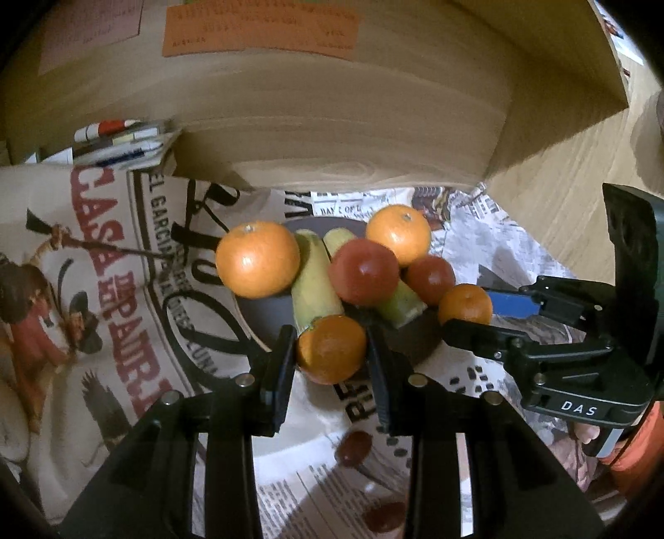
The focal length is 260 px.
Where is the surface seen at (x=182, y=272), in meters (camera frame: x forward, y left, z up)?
(0.216, 0.144, -0.005)

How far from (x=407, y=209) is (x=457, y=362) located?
0.15 m

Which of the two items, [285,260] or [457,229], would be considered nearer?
[285,260]

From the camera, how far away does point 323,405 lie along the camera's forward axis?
15.5 cm

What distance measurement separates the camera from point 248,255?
160mm

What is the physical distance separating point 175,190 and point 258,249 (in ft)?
0.28

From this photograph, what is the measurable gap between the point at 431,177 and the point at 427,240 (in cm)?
20.9

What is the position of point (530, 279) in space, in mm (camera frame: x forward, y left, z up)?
(312, -316, -19)

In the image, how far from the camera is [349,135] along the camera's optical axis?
28.4 centimetres

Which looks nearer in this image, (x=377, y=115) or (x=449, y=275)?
(x=449, y=275)

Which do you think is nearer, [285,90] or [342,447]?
[342,447]

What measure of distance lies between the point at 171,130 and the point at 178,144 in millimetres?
33

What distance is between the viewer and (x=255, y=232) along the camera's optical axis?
16.8cm

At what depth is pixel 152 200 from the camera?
14.7 cm

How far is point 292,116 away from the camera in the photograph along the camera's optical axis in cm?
24.5

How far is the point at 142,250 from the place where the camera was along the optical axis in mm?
161

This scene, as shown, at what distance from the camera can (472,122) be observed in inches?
12.33

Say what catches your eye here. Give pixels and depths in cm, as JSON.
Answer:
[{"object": "small tangerine", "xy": [331, 349], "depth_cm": 9.8}, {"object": "dark plate", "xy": [257, 309], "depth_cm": 18.3}]
